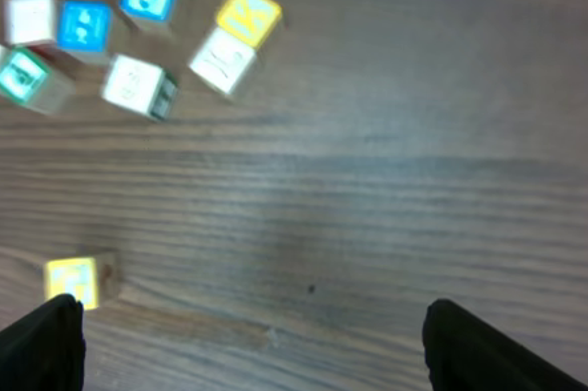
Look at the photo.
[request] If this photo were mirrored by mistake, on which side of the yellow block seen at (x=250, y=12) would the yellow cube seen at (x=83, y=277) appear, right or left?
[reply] Right.
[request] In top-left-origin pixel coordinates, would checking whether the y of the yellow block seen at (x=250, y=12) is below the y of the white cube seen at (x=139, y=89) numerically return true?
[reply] Yes.
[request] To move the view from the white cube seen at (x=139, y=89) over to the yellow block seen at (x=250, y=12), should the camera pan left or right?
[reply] Right.
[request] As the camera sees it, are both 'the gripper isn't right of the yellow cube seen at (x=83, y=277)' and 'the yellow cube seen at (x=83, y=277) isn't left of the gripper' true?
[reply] No.
